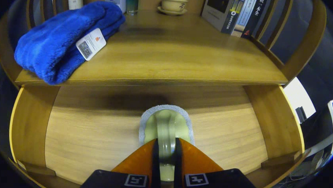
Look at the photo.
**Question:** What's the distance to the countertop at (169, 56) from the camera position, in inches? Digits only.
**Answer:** 7.1

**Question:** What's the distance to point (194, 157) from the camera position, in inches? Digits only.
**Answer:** 3.8

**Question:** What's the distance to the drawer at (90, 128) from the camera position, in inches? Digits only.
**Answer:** 8.6

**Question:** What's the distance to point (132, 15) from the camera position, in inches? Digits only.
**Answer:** 12.0

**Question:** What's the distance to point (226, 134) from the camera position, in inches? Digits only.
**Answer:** 9.8

